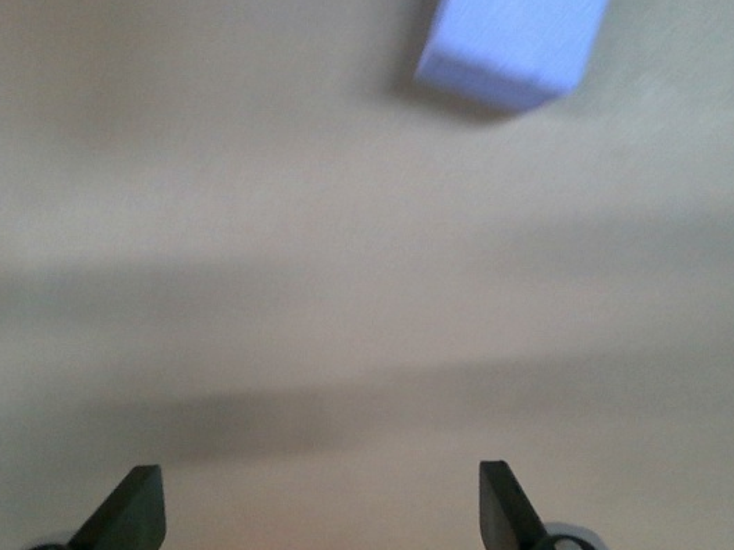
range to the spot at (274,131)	27 centimetres
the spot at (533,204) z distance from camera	27 centimetres
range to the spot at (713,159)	27 centimetres
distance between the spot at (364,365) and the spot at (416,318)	4 centimetres
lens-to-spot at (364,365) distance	29 centimetres
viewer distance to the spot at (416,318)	28 centimetres
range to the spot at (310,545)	30 centimetres
